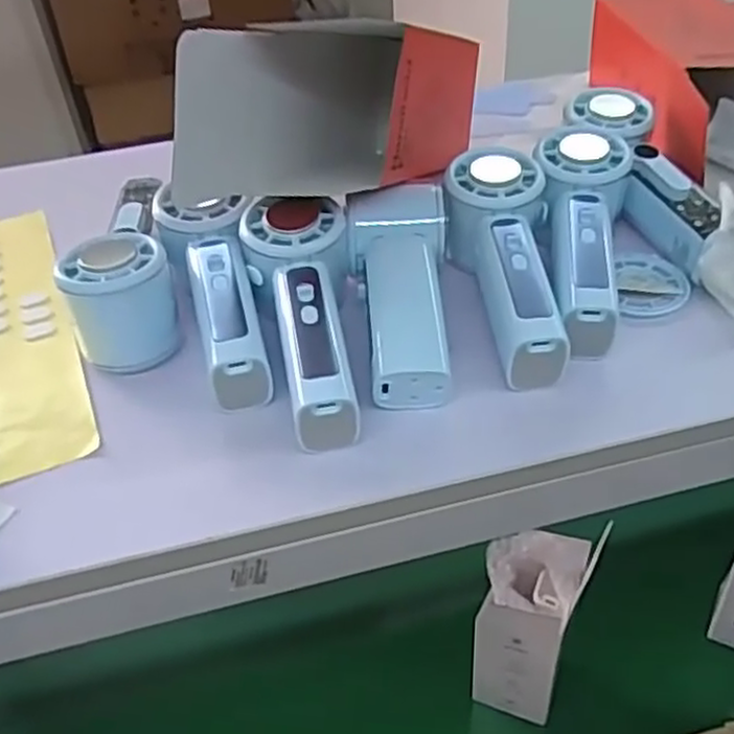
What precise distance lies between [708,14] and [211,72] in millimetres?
372

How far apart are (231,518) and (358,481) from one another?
63mm

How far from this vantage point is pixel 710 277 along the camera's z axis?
0.433m

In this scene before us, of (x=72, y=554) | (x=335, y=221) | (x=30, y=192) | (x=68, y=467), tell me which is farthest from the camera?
(x=30, y=192)

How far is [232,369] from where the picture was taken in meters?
0.381

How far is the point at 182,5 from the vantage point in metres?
2.435

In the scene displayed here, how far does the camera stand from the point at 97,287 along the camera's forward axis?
1.301 ft

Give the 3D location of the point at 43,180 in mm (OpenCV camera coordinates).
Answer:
(-282, -163, 673)

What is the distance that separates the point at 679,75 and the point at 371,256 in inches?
9.17

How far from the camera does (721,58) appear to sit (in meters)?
0.509

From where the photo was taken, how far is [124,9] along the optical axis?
2.396 metres

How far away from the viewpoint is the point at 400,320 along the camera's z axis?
408 mm

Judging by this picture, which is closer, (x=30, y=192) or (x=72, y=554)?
(x=72, y=554)

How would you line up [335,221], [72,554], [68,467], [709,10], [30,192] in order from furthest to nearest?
[30,192] → [709,10] → [335,221] → [68,467] → [72,554]

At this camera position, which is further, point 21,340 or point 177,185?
point 21,340

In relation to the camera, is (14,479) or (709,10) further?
(709,10)

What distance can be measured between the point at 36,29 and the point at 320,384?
2.473 meters

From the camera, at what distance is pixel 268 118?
0.412 m

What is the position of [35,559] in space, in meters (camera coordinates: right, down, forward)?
(-0.148, 0.086, 0.345)

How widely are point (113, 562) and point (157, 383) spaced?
11.8cm

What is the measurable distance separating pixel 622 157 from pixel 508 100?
221 millimetres

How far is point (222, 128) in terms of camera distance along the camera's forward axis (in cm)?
38.3

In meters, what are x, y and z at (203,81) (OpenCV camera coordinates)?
(-0.076, -0.133, 0.359)
